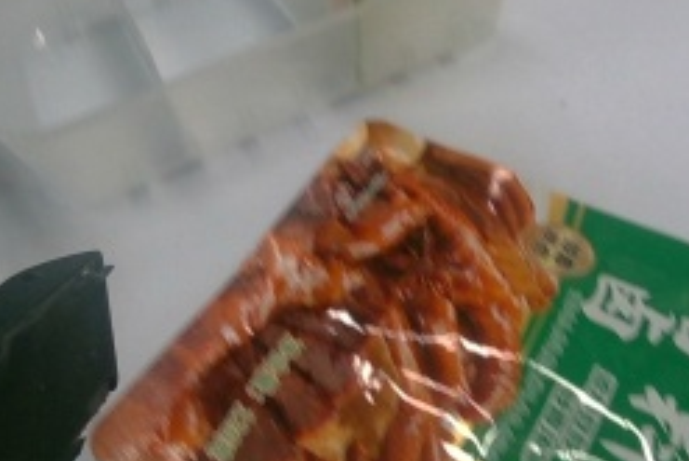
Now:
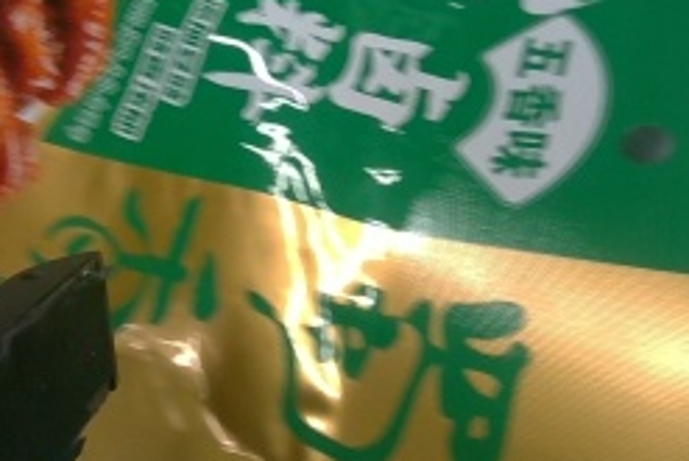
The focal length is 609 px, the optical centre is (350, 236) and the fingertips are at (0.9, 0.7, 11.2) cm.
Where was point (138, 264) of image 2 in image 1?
out of view
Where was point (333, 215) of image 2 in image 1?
out of view
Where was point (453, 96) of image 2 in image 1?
out of view
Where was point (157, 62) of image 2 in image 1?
[560, 415]
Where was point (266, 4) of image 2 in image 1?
[650, 393]
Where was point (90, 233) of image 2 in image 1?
out of view
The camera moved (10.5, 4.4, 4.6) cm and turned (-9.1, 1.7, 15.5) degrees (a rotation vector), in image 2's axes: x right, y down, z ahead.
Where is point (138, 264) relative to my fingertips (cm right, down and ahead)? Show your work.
Same point in image 1: out of view, so can't triangulate
Depth ≈ 11.8 cm
Right of the camera = (x − centre x) × depth / focal length = (138 − 350) × 11.8 / 609 = -4.1 cm
Down from the camera = (y − centre y) × depth / focal length = (264 − 236) × 11.8 / 609 = 0.5 cm
Offset = (right, down, depth) − fingertips = (-4.1, 0.5, 11.8) − (0.9, 0.7, 11.2) = (-5.0, -0.2, 0.6) cm
Between the fingers? no
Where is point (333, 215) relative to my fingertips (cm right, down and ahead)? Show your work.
Same point in image 1: out of view, so can't triangulate
Depth ≈ 11.3 cm
Right of the camera = (x − centre x) × depth / focal length = (333 − 350) × 11.3 / 609 = -0.3 cm
Down from the camera = (y − centre y) × depth / focal length = (215 − 236) × 11.3 / 609 = -0.4 cm
Offset = (right, down, depth) − fingertips = (-0.3, -0.4, 11.3) − (0.9, 0.7, 11.2) = (-1.2, -1.1, 0.1) cm
Between the fingers? yes
